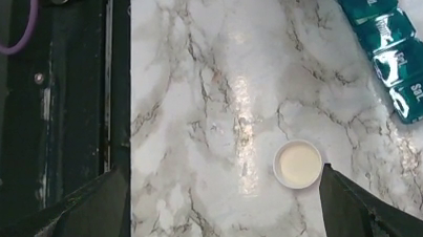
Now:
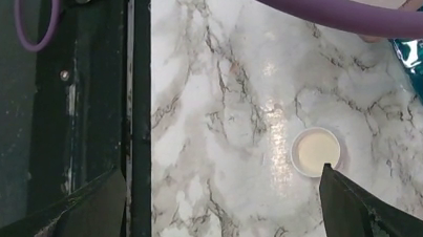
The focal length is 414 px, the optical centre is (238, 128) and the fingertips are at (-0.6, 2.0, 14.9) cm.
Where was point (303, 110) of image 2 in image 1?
[286, 122]
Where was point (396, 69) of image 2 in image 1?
[375, 85]
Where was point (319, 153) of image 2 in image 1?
[301, 165]
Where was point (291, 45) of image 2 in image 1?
[274, 57]
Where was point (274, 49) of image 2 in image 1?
[257, 60]
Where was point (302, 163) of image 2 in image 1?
[284, 174]
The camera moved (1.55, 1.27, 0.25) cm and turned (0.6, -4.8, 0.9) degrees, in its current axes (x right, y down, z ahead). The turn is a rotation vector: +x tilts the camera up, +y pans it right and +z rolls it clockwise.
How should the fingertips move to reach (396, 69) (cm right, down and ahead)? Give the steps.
Same point in image 1: (375, 85)
Lens distortion: small
With the camera's turn undone = (375, 85) rotated by (-0.6, 4.8, -0.9) degrees = (414, 86)
Parallax in x = 414 - 396 = 18 px
Pixels from centre = 414 - 238 = 176 px
Depth = (focal length × move right - pixels from centre × move ahead) / parallax = (414 × 1.55 - 176 × 0.25) / 18 = (641.7 - 44) / 18 = 597.7 / 18 = 33.2 cm
Right of the camera = (x - centre x) × depth / focal length = (396 - 238) × 33.2 / 414 = 12.7 cm
Down from the camera = (y - centre y) × depth / focal length = (69 - 128) × 33.2 / 414 = -4.7 cm
Offset = (right, down, depth) - fingertips = (12.7, -4.7, 33.2) - (-0.6, 2.0, 14.9) = (13.3, -6.7, 18.3) cm
Between the fingers? no
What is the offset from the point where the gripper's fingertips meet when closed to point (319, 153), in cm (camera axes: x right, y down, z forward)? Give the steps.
Same point in image 1: (301, 165)
Lens distortion: small
With the camera's turn undone = (301, 165) rotated by (-0.6, 4.8, -0.9) degrees = (338, 169)
Parallax in x = 338 - 319 = 19 px
Pixels from centre = 338 - 238 = 100 px
Depth = (focal length × move right - pixels from centre × move ahead) / parallax = (414 × 1.55 - 100 × 0.25) / 19 = (641.7 - 25) / 19 = 616.7 / 19 = 32.5 cm
Right of the camera = (x - centre x) × depth / focal length = (319 - 238) × 32.5 / 414 = 6.4 cm
Down from the camera = (y - centre y) × depth / focal length = (153 - 128) × 32.5 / 414 = 2.0 cm
Offset = (right, down, depth) - fingertips = (6.4, 2.0, 32.5) - (-0.6, 2.0, 14.9) = (7.0, 0.0, 17.6) cm
Between the fingers? no
